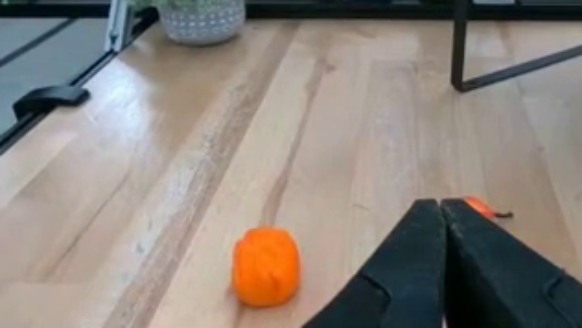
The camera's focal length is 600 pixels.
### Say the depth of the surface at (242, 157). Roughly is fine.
466 millimetres

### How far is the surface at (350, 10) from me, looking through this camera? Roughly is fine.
722 millimetres

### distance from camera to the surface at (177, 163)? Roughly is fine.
466 millimetres

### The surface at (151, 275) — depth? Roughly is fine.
363 millimetres

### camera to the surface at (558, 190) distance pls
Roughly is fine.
390 millimetres

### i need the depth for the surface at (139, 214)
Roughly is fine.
415 millimetres

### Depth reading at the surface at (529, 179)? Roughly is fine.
406 millimetres

